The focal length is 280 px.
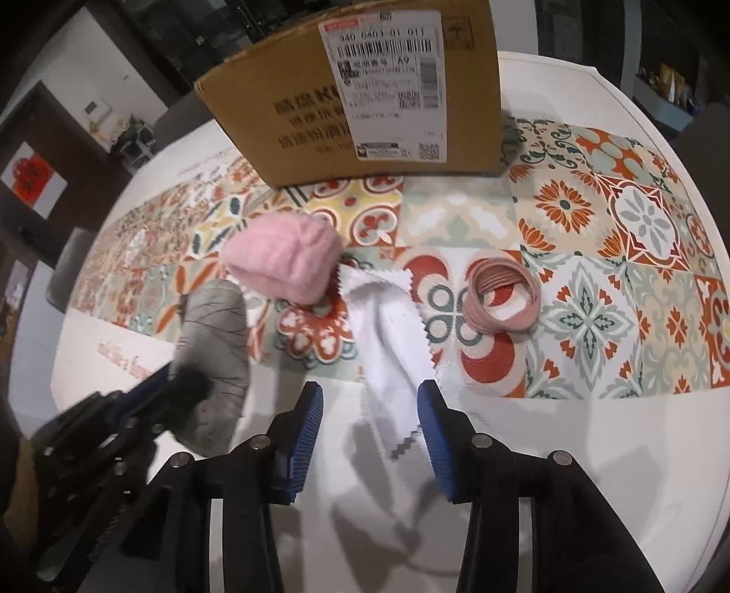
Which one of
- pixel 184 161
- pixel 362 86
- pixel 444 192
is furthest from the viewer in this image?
pixel 184 161

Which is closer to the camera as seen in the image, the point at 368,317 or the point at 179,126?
the point at 368,317

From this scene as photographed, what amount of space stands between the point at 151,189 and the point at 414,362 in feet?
2.350

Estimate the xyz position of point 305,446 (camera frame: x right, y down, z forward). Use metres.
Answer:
(-0.022, 0.045, 0.086)

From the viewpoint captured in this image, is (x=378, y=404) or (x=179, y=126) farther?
(x=179, y=126)

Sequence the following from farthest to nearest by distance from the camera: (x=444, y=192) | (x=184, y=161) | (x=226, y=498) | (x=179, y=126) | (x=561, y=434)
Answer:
(x=179, y=126), (x=184, y=161), (x=444, y=192), (x=561, y=434), (x=226, y=498)

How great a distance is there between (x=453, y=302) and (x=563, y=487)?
130 mm

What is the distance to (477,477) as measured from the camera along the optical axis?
0.214 feet

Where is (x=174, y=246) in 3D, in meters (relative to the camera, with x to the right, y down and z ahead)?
(-0.266, -0.093, 0.308)

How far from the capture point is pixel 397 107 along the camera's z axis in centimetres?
15.4

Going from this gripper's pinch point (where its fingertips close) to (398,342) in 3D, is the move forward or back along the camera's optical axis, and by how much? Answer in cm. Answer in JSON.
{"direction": "forward", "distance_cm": 3.8}

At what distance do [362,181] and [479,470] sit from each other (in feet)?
0.782

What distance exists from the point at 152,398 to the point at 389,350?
0.446ft

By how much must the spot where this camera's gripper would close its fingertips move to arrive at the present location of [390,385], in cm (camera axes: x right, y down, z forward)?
(1.2, 0.5, 3.3)

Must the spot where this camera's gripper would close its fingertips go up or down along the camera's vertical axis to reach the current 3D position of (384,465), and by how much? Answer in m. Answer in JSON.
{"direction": "down", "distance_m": 0.051}

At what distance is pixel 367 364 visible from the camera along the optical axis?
0.561 feet

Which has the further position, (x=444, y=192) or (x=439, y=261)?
(x=444, y=192)

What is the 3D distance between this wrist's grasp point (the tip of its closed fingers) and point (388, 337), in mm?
48

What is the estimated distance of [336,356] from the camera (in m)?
0.179

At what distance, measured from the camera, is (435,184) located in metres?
0.210

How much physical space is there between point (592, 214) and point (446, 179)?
0.126m

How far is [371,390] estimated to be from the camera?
0.541ft

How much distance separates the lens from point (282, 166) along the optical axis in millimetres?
230

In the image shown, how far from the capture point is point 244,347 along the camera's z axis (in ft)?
0.452

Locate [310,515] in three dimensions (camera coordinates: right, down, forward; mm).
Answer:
(-37, 128, 144)

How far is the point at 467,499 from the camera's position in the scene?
63 mm

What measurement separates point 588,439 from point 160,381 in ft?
0.773
